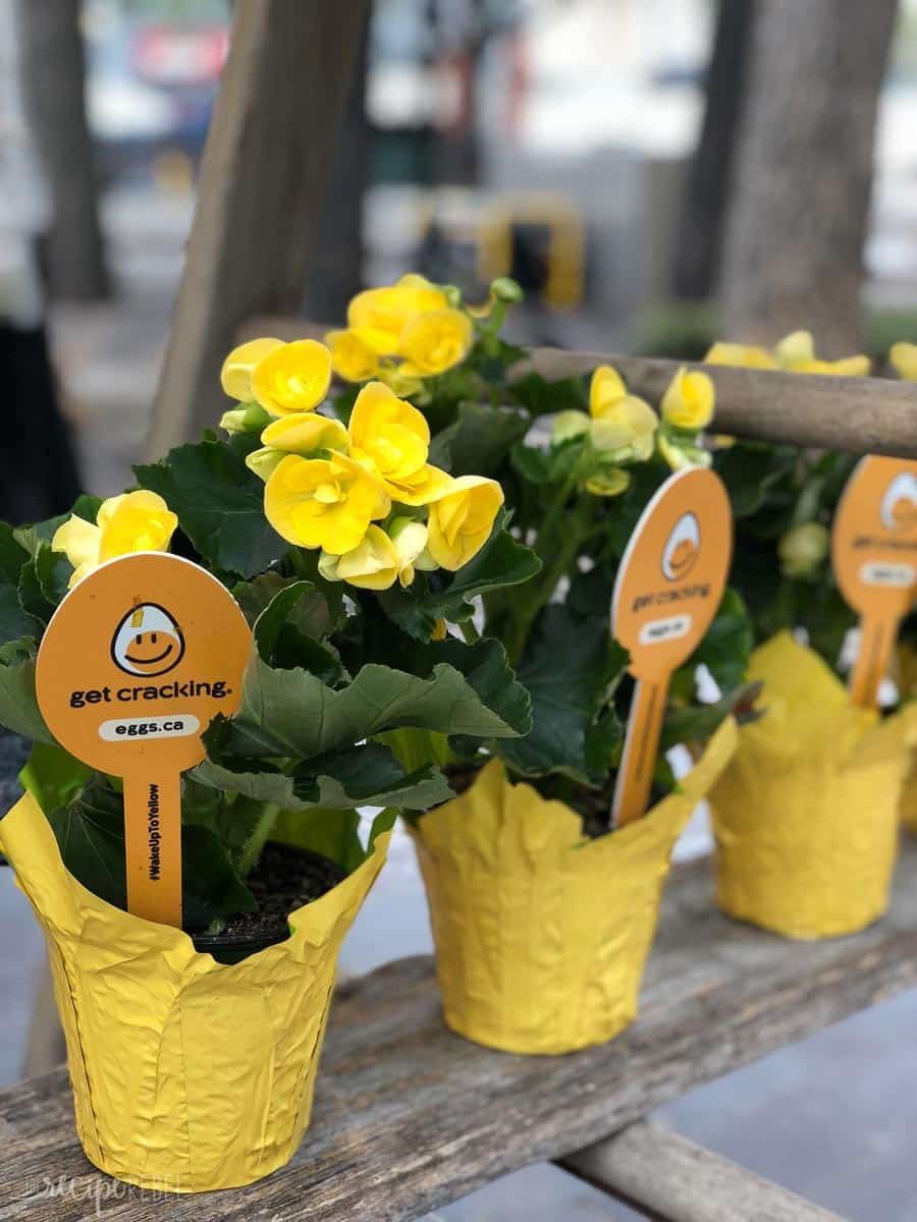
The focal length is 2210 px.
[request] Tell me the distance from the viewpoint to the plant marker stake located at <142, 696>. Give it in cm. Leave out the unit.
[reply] 76.0
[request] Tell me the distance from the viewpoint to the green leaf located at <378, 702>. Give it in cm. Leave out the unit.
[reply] 75.1
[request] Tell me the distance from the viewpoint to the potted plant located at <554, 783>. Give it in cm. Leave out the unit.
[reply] 93.5
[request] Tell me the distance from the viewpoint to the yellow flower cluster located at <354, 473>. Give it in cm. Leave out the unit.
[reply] 75.2
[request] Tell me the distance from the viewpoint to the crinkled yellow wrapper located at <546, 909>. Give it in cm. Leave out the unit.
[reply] 93.0
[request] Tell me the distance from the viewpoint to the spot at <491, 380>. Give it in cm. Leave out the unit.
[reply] 94.4
